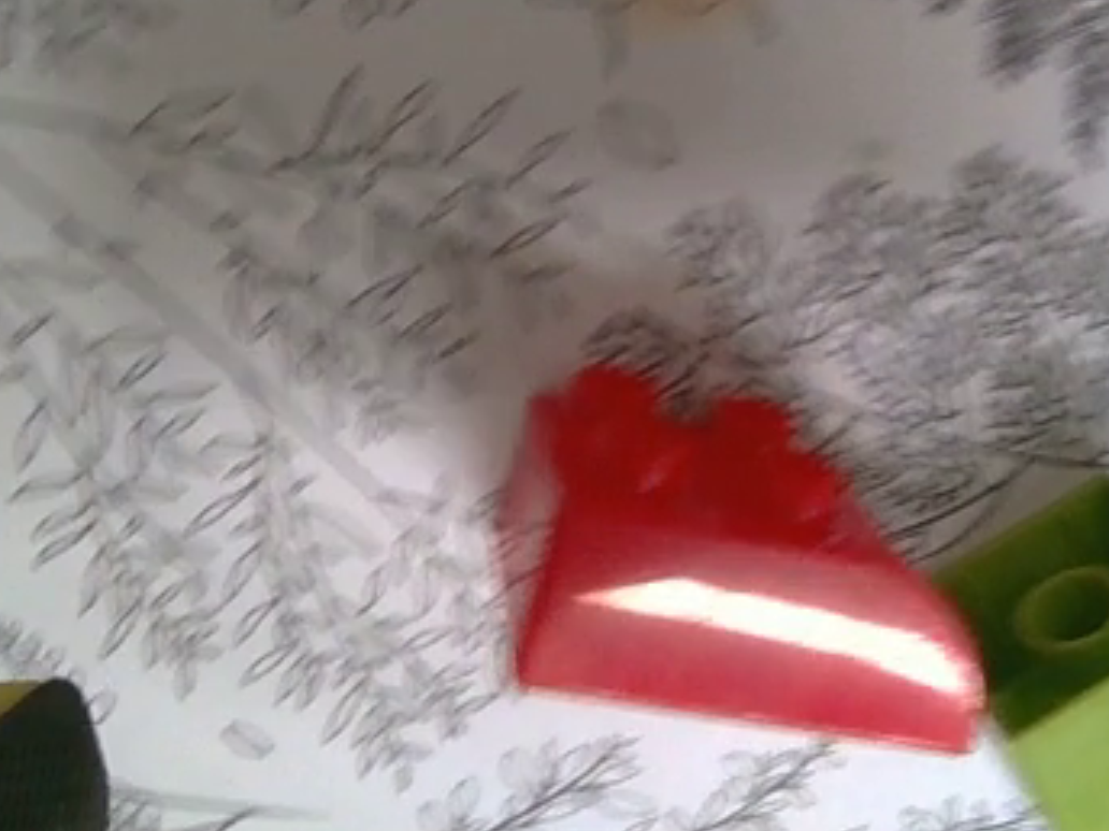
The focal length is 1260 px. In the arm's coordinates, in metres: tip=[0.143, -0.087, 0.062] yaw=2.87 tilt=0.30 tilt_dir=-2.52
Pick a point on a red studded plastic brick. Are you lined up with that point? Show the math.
Red studded plastic brick: pixel (697, 565)
Going straight down, the gripper lands at: (609, 600)
Error right in the image ≈ 0.008 m
Error up in the image ≈ 0.003 m
Image right, in the arm's axes = (cos(yaw), sin(yaw)) = (cos(2.87), sin(2.87)) = (-0.963, 0.268)
Image up, in the arm's axes = (-sin(yaw), cos(yaw)) = (-0.268, -0.963)
Move = error right × image right + error up × image up = 0.008 × (-0.963, 0.268) + 0.003 × (-0.268, -0.963) = (-0.009, -0.001) m
Goal = tip + move = (0.143, -0.087) + (-0.009, -0.001) = (0.134, -0.088) m
Distance to move = √((-0.009)² + (-0.001)²) = 0.009 m
Lined up (within 0.02 m)? 0.009 < 0.02, so yes
